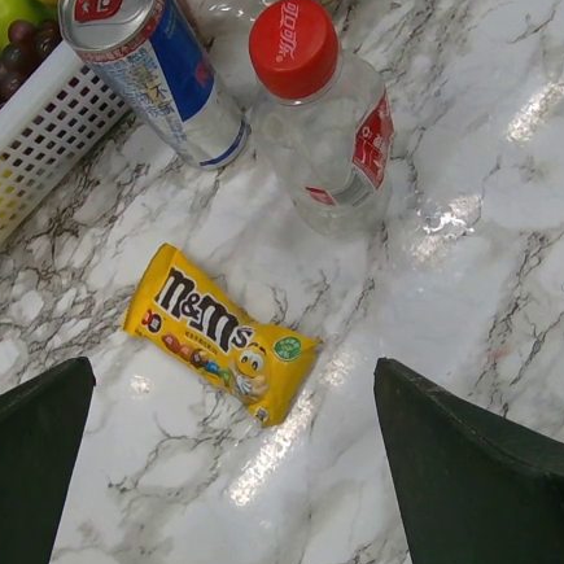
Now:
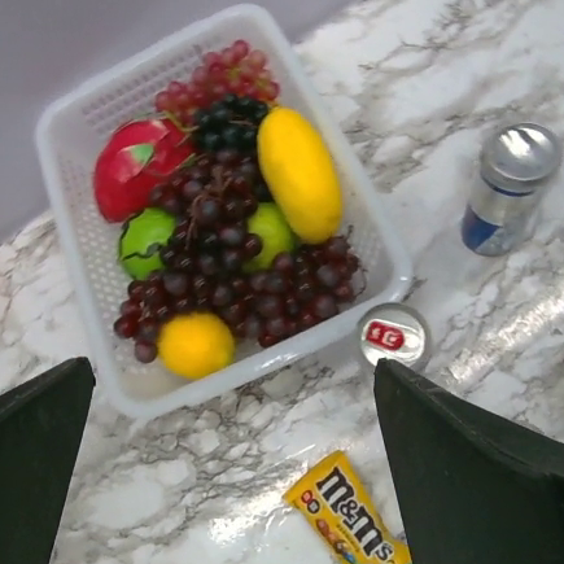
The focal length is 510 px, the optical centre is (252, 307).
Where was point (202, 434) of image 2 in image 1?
[23, 300]
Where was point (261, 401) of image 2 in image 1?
[77, 234]
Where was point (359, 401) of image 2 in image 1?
[185, 186]
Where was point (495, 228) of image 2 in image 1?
out of view
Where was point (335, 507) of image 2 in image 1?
[176, 311]
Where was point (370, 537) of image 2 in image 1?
[221, 326]
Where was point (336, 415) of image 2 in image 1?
[163, 213]
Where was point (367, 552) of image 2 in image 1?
[225, 348]
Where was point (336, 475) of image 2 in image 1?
[172, 275]
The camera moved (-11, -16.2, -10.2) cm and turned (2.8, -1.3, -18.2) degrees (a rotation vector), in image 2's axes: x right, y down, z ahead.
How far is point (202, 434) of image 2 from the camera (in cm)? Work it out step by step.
Match in image 1: (23, 300)
Lens distortion: small
Corrected for the turn = (23, 300) rotated by (-2.8, 1.3, 18.2) degrees = (47, 256)
Shift in y = 256 − 434 = -178 px
Pixels from centre = 256 − 307 = -51 px
Depth = (focal length × move down − pixels from centre × move ahead) ÷ shift = (510 × (-16.2) − (-51) × (-10.2)) ÷ (-178) = (-8262 − 520.2) ÷ (-178) = -8782.2 ÷ (-178) = 49.3 cm
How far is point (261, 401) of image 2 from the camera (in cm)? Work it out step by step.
Match in image 1: (77, 234)
Lens distortion: small
Corrected for the turn = (77, 234) rotated by (-2.8, 1.3, 18.2) degrees = (118, 211)
Shift in y = 211 − 401 = -190 px
Pixels from centre = 211 − 307 = -96 px
Depth = (focal length × move down − pixels from centre × move ahead) ÷ shift = (510 × (-16.2) − (-96) × (-10.2)) ÷ (-190) = (-8262 − 979.2) ÷ (-190) = -9241.2 ÷ (-190) = 48.6 cm
